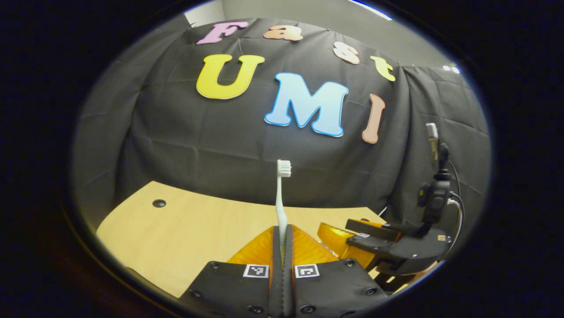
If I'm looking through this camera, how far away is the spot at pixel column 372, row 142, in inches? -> 29.9 inches
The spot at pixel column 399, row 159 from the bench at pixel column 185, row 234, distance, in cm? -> 136.3 centimeters
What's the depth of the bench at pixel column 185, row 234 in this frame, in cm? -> 30.0 centimeters
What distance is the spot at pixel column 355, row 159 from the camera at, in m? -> 0.774 meters
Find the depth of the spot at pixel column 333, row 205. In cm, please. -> 83.6 centimeters
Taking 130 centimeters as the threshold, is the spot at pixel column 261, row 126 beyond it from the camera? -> no
